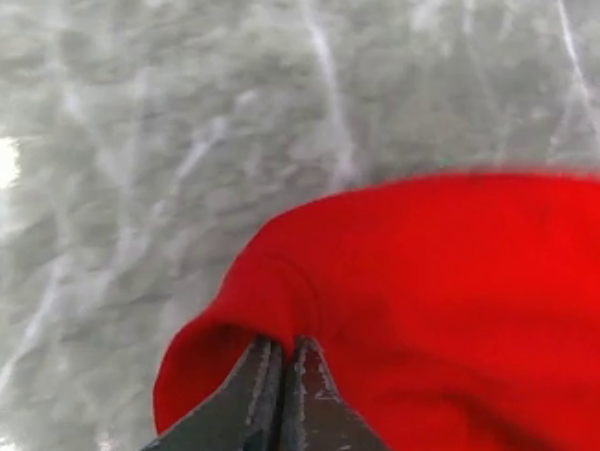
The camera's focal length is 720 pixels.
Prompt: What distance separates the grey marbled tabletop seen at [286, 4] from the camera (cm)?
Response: 27

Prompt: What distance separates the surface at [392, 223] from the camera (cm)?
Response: 26

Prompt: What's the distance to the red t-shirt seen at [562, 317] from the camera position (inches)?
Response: 11

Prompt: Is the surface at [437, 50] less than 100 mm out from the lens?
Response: no

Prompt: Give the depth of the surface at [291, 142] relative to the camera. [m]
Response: 0.27

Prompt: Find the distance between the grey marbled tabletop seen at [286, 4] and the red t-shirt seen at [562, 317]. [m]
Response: 0.16

